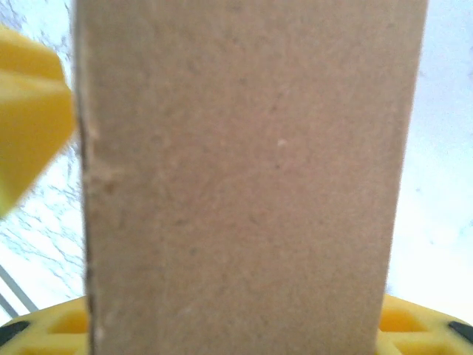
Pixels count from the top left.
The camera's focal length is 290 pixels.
[request] Shift the hand to face the cardboard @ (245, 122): how much over and up or down?
[a] 1 mm right, 60 mm down
[b] 1 mm right, 60 mm up
[reply] [b]
[request] what is distance of the cardboard to the camera
[a] 95 mm
[b] 49 mm
[c] 25 mm
[reply] [b]
